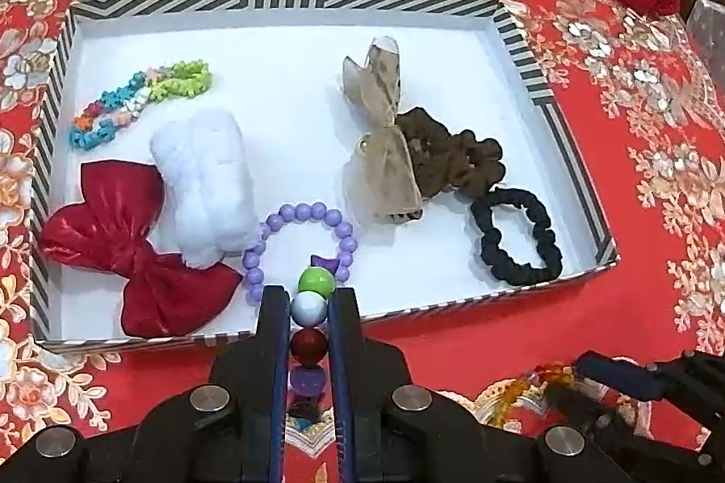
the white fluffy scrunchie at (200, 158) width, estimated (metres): 0.041
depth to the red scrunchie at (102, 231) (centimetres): 23.8
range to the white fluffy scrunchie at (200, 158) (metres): 0.241
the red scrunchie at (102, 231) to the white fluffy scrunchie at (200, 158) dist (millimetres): 63
